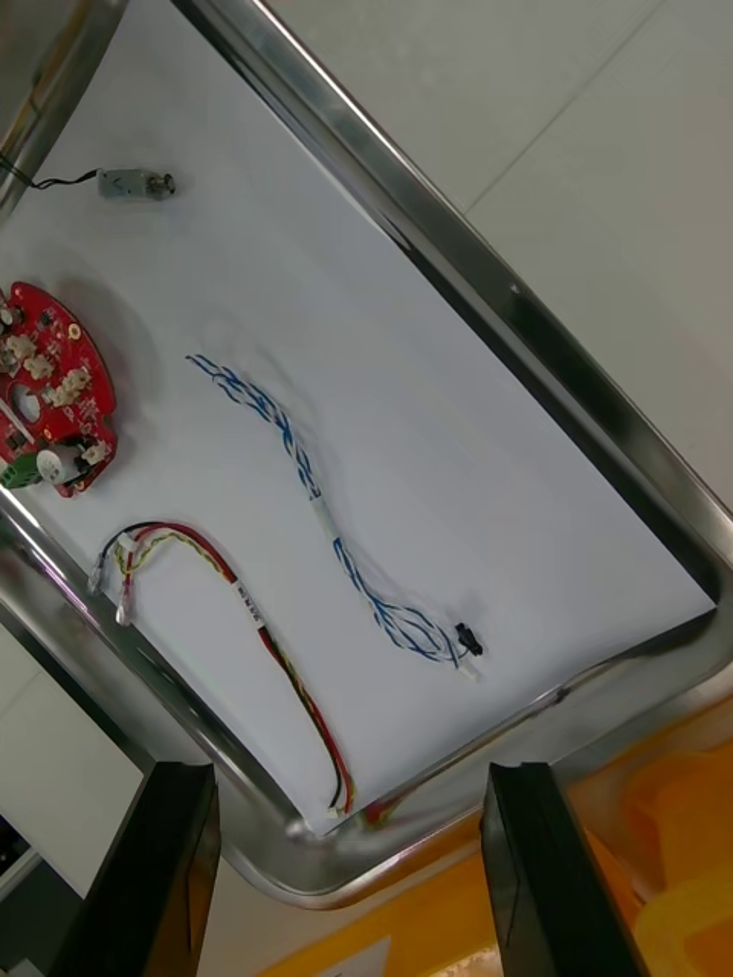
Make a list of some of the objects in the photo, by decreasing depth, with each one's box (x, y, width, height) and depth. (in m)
- red black wire harness: [89, 521, 267, 293], 0.273 m
- blue white wire bundle: [186, 354, 281, 315], 0.254 m
- yellow plastic bin: [260, 853, 242, 124], 0.249 m
- red circuit board: [0, 282, 118, 216], 0.247 m
- white paper sheet: [0, 0, 712, 830], 0.233 m
- small electric motor: [98, 169, 78, 33], 0.227 m
- stainless steel tray: [0, 0, 733, 908], 0.225 m

